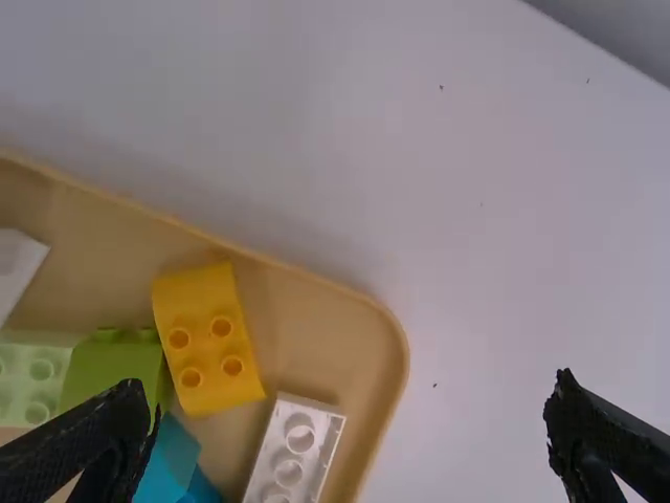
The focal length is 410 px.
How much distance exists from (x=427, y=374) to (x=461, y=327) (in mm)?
28

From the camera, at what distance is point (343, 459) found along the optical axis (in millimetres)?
193

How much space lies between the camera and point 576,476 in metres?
0.083

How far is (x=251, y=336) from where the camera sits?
0.597ft

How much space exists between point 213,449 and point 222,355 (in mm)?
54

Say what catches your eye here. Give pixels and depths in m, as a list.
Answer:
- yellow-orange block (206,340): 0.160 m

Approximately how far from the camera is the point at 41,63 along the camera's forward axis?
0.530 feet

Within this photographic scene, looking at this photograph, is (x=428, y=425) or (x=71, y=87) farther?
(x=428, y=425)

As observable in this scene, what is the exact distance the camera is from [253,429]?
186 millimetres

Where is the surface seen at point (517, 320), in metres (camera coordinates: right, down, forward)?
(0.087, 0.032, 0.204)

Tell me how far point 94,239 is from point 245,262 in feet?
0.203

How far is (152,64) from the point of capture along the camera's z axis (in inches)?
6.62

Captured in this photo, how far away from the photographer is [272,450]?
0.582ft

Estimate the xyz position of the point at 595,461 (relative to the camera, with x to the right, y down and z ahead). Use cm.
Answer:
(5.0, 4.1, 8.1)

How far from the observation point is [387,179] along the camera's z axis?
0.188 m

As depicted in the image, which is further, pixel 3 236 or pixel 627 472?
pixel 3 236

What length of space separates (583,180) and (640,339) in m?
0.092
